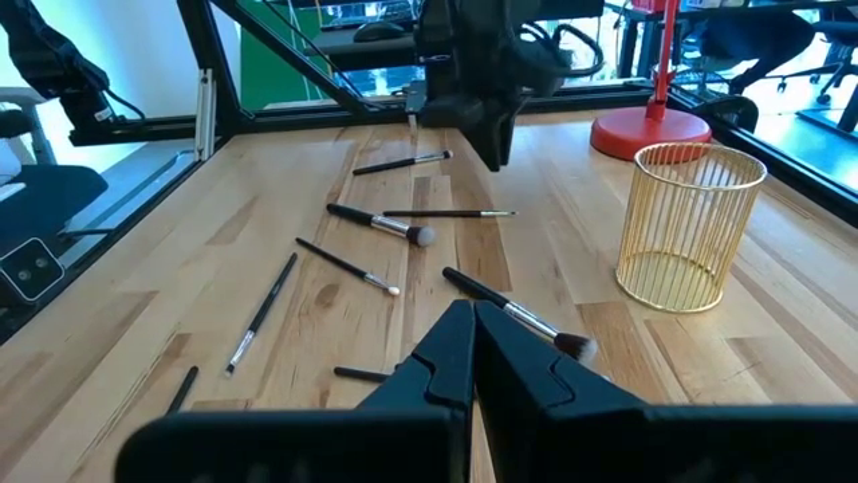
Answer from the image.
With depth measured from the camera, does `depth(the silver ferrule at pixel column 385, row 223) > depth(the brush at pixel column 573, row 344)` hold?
yes
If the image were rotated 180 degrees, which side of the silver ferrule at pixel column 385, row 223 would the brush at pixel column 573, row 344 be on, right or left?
left
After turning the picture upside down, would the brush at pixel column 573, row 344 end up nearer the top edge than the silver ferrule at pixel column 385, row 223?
yes
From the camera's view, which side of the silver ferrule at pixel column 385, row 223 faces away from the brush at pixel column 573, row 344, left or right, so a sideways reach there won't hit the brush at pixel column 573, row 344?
left
